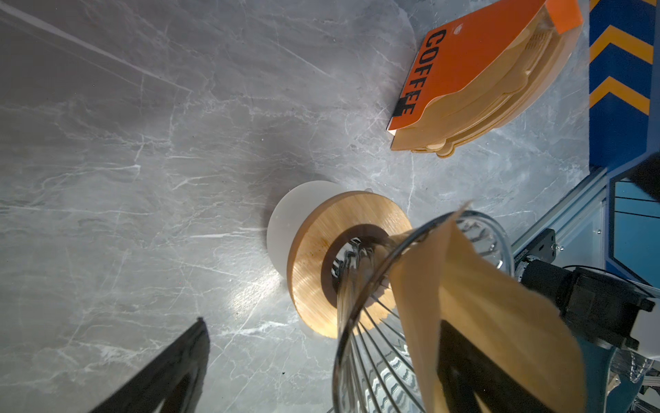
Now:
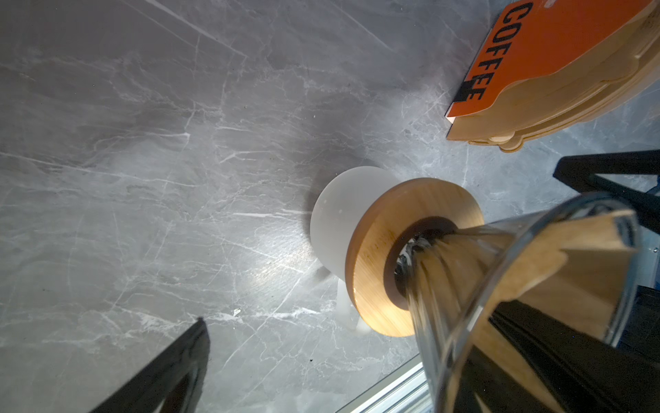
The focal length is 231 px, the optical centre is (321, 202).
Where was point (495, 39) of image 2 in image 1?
[421, 61]
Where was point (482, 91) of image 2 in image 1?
[412, 106]
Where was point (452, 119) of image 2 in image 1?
[393, 131]
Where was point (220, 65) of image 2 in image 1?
[165, 101]
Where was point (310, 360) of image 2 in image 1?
[283, 373]
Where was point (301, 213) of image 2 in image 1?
[259, 229]
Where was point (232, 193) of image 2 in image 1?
[187, 218]
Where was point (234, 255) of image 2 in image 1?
[195, 277]
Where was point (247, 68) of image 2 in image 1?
[192, 101]
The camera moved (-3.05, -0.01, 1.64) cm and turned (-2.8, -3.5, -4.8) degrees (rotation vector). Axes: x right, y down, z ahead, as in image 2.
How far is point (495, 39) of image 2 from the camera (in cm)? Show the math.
In image 1: (421, 61)
Lens distortion: small, but non-square pixels can throw off triangulation
Estimated depth ≈ 22.1 cm
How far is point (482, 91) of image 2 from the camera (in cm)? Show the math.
In image 1: (412, 106)
Lens distortion: small, but non-square pixels can throw off triangulation
Estimated depth ≈ 21.3 cm
